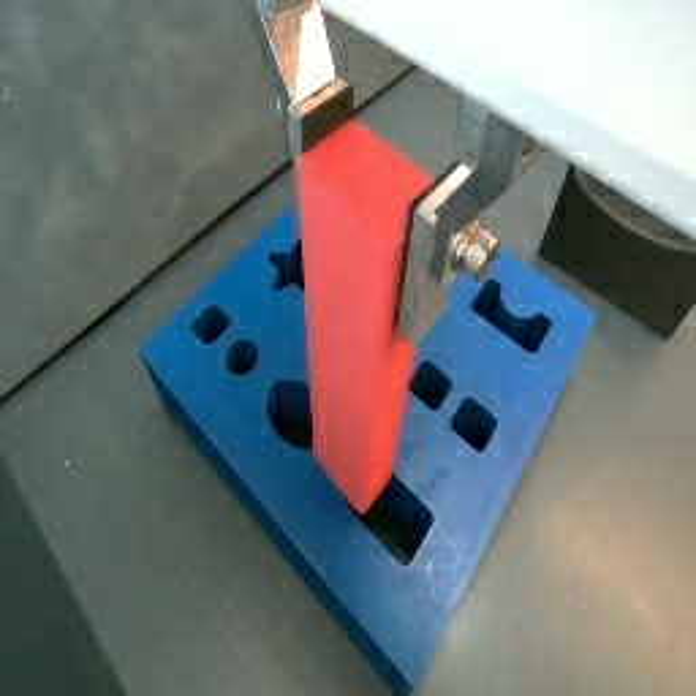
Need depth of point (229, 205) from the camera. Use centimeters. Digits only.
42.4
point (398, 583) further from lens than point (645, 463)
No.
Which of point (110, 547) and point (686, 392) is at the greater distance from the camera?
point (686, 392)
Depth order question: does point (123, 175) come after point (596, 520) going away from the camera?
Yes.
Estimate, in the real 3D scene, the distance from point (596, 520) to point (686, 392). Use centimeters. Digits only.
12.5
